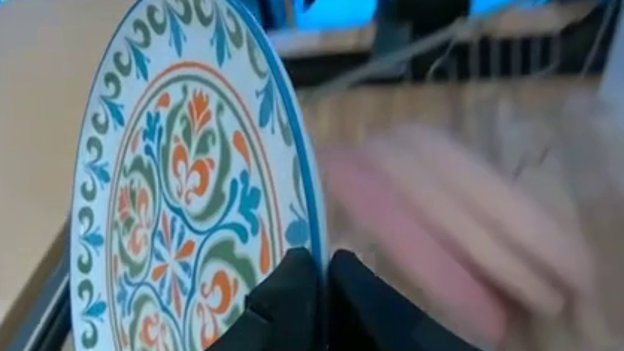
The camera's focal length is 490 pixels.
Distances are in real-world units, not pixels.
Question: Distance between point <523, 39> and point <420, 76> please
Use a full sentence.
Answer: The actual distance between point <523, 39> and point <420, 76> is close to 5.7 inches.

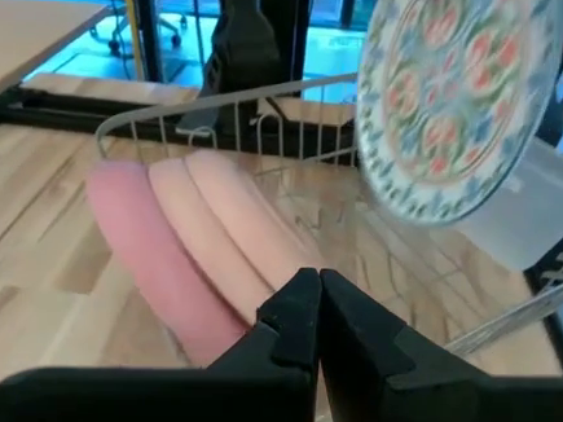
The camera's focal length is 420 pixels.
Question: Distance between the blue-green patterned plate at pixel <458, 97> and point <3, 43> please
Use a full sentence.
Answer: The actual distance between the blue-green patterned plate at pixel <458, 97> and point <3, 43> is close to 41.3 inches.

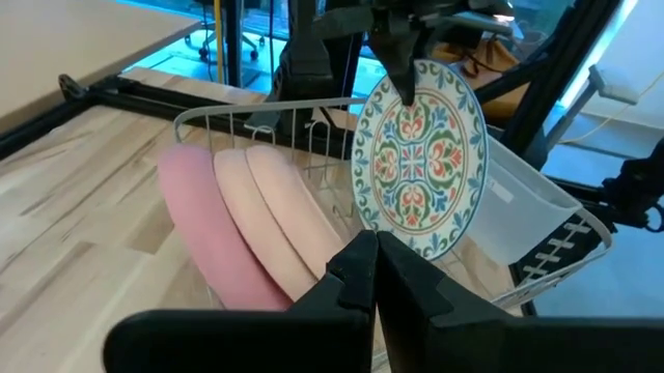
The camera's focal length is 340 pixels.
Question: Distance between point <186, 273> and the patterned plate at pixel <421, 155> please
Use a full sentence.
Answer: The actual distance between point <186, 273> and the patterned plate at pixel <421, 155> is close to 12.0 inches.

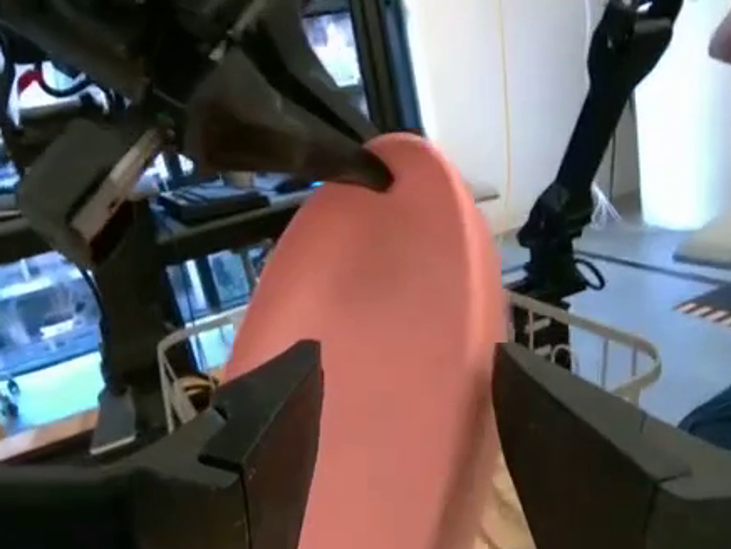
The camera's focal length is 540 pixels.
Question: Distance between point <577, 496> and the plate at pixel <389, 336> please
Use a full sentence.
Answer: The actual distance between point <577, 496> and the plate at pixel <389, 336> is close to 5.4 inches.

